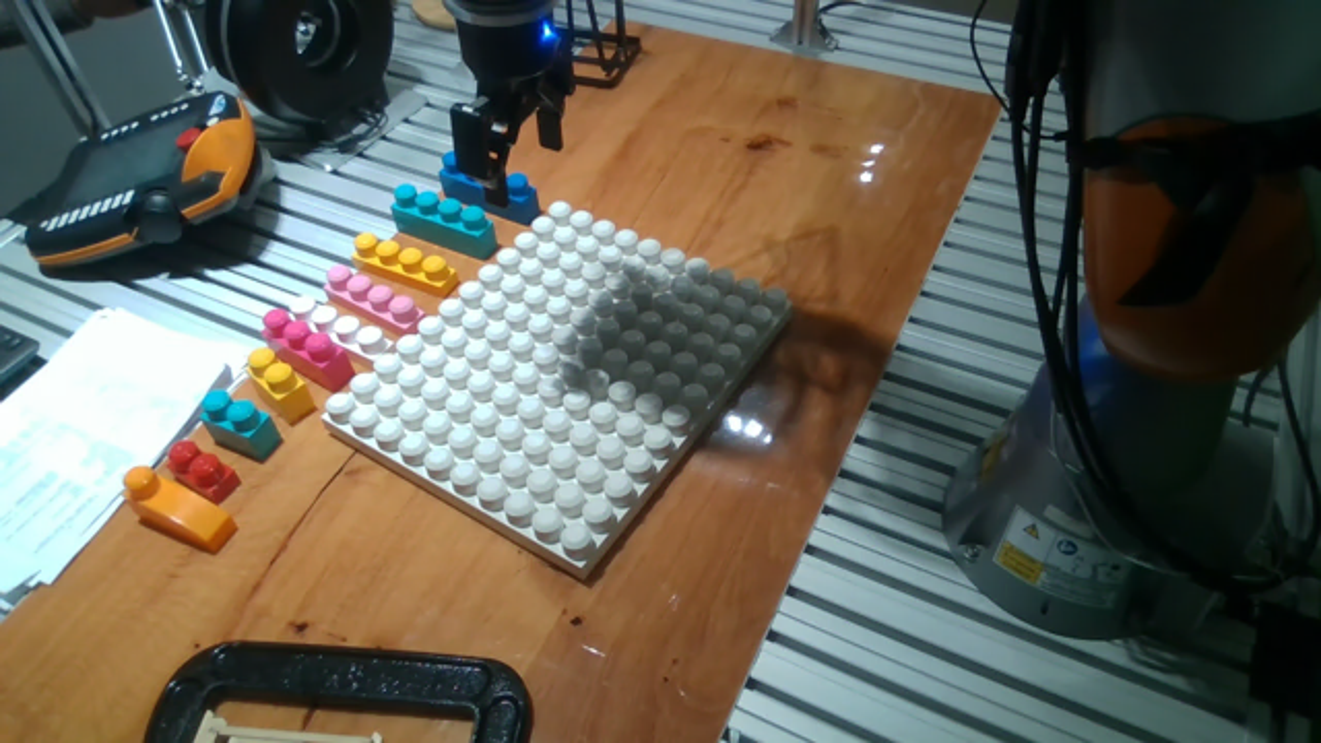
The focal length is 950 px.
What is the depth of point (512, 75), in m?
0.724
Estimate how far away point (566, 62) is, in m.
0.810
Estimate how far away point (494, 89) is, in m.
0.734
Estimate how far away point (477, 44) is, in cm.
70.9
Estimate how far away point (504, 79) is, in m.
0.726
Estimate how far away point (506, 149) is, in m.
0.767
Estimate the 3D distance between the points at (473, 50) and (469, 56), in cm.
0.9
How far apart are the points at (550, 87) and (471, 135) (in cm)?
9.5
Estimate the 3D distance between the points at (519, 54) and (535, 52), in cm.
1.4
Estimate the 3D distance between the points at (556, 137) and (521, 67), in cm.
13.3
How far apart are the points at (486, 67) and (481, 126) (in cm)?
4.5
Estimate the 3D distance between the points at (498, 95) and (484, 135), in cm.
3.4
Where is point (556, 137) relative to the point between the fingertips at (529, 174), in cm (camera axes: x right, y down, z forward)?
2.2, -3.6, 1.4
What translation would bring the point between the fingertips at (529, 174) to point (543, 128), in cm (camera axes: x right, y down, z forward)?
1.1, -4.4, 1.4
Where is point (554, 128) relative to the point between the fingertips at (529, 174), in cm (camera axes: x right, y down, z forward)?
2.1, -4.2, 0.8
